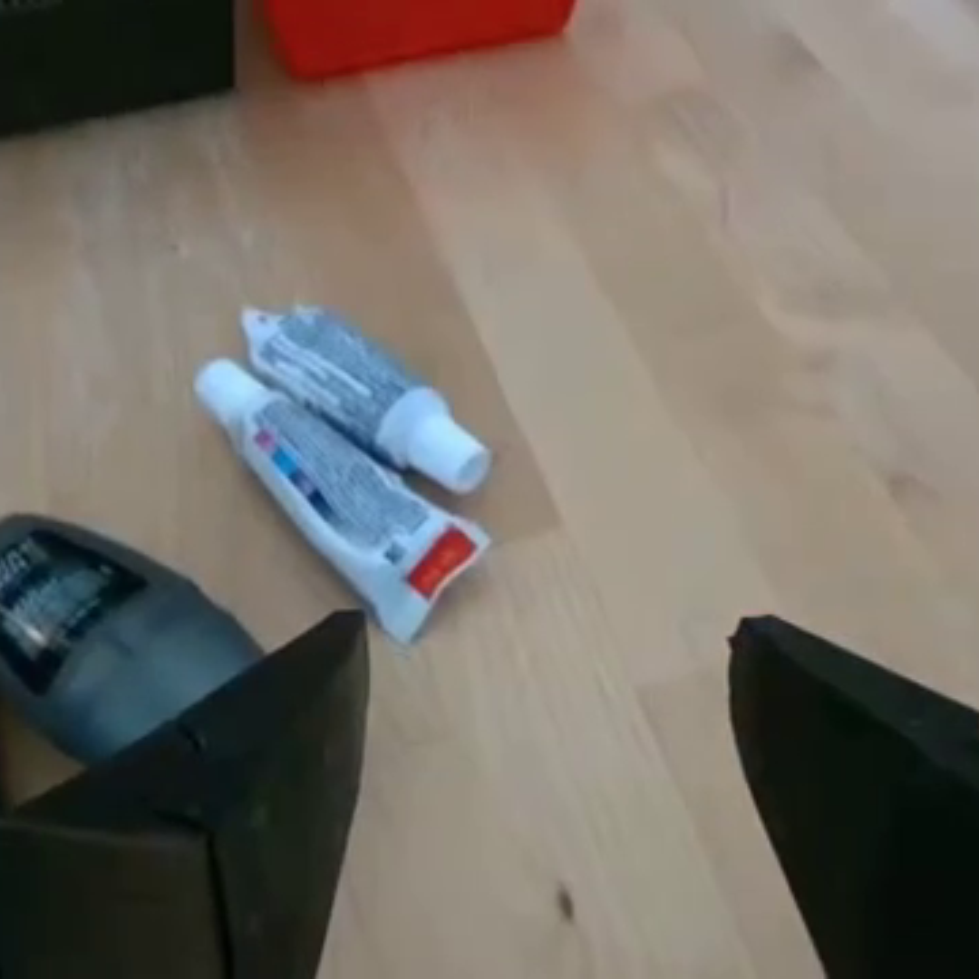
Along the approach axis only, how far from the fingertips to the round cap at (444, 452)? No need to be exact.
13 cm.
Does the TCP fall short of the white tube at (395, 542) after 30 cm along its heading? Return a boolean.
false
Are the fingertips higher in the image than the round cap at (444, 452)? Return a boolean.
False.
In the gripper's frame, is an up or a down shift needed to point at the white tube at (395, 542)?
Down.
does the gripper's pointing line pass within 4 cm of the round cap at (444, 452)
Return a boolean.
true
